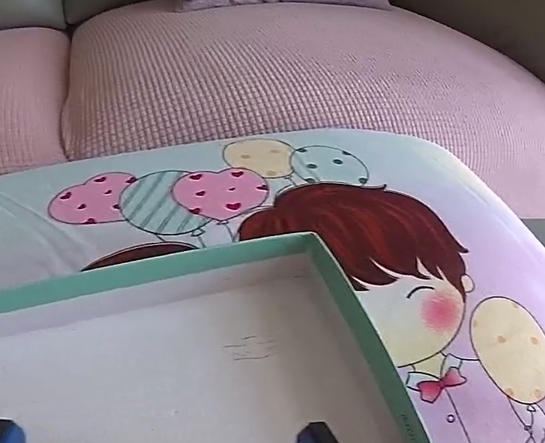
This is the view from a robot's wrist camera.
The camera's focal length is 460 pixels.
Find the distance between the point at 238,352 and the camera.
Roughly 21 cm
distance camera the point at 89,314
Roughly 21 cm
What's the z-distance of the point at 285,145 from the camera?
Roughly 37 cm
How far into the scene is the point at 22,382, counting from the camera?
Roughly 18 cm
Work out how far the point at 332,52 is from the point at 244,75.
Roughly 14 cm
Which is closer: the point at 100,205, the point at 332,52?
The point at 100,205
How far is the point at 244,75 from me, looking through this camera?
Roughly 47 cm
